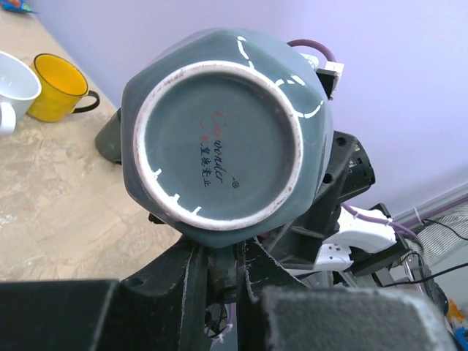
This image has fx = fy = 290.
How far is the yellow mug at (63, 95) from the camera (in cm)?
51.9
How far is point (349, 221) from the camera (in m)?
0.41
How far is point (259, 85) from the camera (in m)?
0.07
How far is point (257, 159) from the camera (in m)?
0.08
